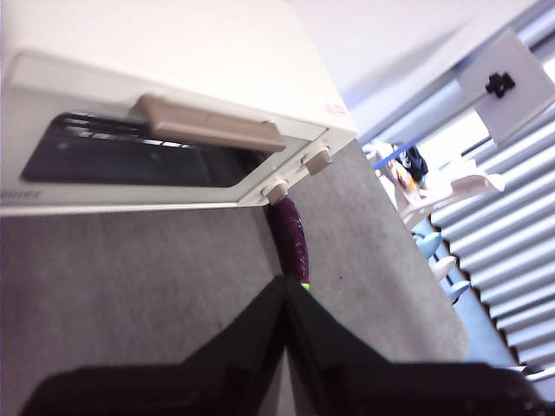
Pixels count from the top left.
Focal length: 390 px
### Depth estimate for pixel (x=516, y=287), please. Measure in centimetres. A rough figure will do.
284 centimetres.

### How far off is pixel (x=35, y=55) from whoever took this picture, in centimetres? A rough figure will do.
20 centimetres.

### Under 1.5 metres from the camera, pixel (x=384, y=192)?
Yes.

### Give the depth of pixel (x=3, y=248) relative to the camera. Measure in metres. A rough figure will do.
0.33 metres.

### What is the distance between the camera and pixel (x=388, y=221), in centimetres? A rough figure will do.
89 centimetres.

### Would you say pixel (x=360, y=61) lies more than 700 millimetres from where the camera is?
Yes.

